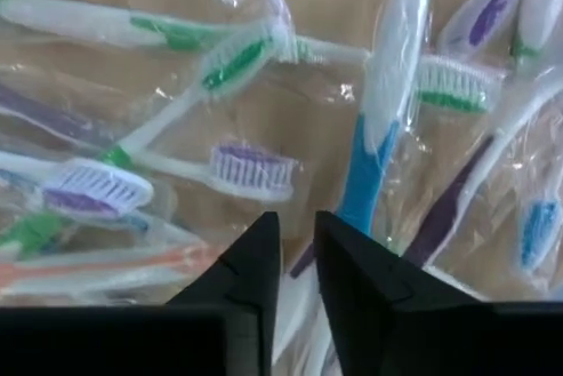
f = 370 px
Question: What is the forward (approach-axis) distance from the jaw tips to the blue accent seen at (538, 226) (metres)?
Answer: The blue accent seen at (538, 226): 0.020 metres.

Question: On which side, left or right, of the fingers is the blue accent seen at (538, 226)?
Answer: For the blue accent seen at (538, 226), it's right.

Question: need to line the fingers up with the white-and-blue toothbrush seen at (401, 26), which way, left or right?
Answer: Should be right.

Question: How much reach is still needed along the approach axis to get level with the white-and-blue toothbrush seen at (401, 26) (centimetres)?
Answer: I'd say 2.7 centimetres.

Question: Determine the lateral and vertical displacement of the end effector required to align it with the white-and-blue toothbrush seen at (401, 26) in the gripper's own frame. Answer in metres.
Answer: Shift 0.030 metres to the right and 0.056 metres up.

